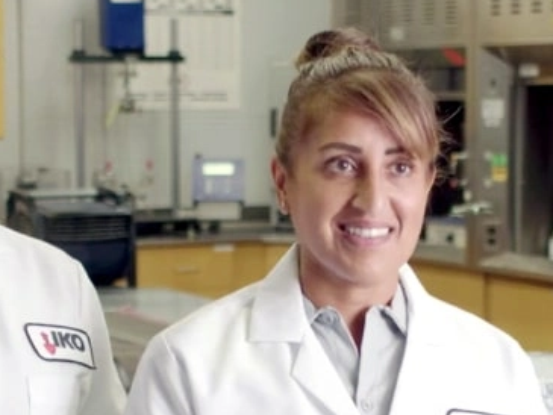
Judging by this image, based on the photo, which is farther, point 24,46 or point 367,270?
point 24,46

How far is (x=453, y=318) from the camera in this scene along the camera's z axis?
1.87 m

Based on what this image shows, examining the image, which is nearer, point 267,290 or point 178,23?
point 267,290

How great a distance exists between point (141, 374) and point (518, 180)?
198 inches

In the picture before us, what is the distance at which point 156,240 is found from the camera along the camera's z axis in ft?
25.6

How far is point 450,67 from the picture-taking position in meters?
7.20

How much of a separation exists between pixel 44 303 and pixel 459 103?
5405 millimetres

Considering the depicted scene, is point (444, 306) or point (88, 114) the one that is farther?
point (88, 114)

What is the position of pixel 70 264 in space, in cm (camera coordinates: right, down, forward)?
(-24, 7, 195)

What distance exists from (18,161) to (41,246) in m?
6.37

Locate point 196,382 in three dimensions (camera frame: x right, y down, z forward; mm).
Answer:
(-85, 185, 1751)

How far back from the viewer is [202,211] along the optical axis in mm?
8094

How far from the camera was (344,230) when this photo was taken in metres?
1.77

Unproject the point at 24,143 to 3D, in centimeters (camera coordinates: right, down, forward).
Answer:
(-123, -31, 821)

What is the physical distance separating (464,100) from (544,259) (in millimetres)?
831

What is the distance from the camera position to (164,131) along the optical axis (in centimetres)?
851

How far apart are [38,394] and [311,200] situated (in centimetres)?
36

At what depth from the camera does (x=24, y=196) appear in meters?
6.08

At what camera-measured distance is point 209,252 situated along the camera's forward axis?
7865 millimetres

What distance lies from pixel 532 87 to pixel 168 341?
5069 mm

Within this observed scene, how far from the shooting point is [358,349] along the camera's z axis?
1.85 metres
